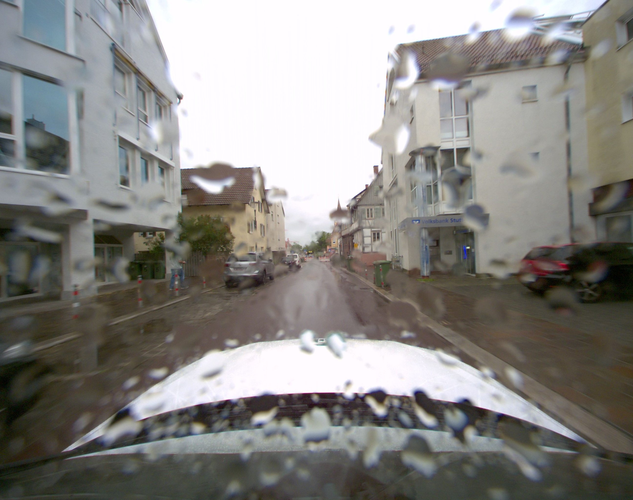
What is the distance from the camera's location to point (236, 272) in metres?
10.6

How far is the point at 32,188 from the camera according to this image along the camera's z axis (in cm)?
626

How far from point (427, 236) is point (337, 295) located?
5.55 meters

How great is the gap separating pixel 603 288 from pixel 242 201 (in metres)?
22.5

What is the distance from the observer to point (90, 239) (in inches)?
345

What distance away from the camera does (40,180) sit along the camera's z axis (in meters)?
6.37

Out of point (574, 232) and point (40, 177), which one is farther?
point (574, 232)

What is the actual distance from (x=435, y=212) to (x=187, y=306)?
11.3 metres

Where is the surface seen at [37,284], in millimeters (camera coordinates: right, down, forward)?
(-11228, 1390, 9391)

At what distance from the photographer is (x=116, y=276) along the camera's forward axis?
42.2ft

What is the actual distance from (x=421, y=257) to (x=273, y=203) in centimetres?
2849

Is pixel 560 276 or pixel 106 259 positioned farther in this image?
pixel 106 259

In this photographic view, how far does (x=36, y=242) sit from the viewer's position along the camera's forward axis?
9046 millimetres

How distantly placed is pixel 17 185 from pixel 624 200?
761 inches

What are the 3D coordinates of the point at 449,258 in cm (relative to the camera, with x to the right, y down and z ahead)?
(717, 57, 1323)

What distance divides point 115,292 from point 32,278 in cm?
315

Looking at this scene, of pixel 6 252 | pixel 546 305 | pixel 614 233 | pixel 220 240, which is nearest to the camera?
pixel 546 305

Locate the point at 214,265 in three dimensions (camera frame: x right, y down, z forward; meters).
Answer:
(-7.09, 1.13, 15.71)

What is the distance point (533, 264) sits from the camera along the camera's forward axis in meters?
6.68

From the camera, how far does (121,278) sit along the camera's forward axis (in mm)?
12905

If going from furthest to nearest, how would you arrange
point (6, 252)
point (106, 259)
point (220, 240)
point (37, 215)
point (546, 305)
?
1. point (220, 240)
2. point (106, 259)
3. point (6, 252)
4. point (37, 215)
5. point (546, 305)

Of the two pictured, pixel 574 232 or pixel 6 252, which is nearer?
pixel 6 252

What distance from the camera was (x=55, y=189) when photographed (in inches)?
258
